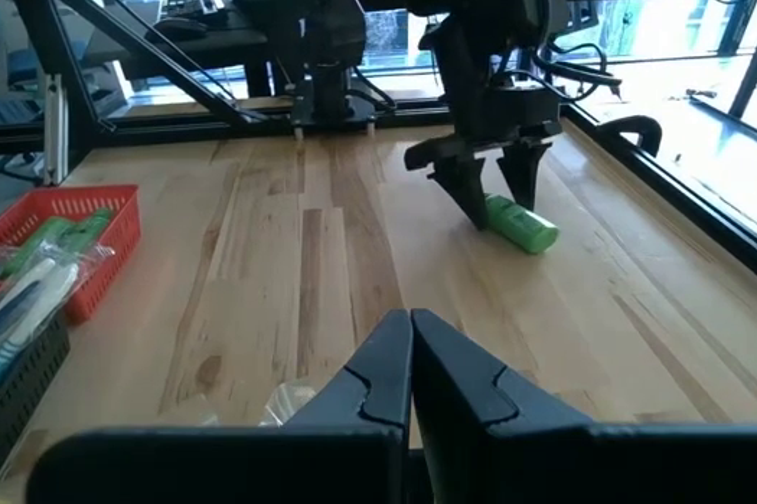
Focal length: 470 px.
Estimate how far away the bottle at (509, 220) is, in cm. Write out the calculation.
Real size: about 7.5 cm
Edge pixels: (486, 208), (551, 244)
Size in pixels = sqrt((551 - 486)^2 + (244 - 208)^2) = 74 px
Depth = focal length * real size / size in pixels = 470 * 7.5 / 74 = 47.6 cm
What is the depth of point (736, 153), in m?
2.540
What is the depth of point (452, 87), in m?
0.463
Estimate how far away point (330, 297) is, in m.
0.409
